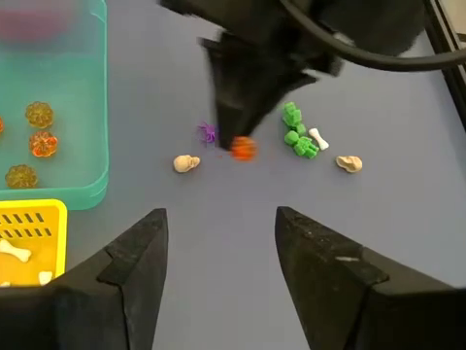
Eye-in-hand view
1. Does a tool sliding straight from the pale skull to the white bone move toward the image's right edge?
yes
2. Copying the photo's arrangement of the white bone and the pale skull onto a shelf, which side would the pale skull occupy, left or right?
left
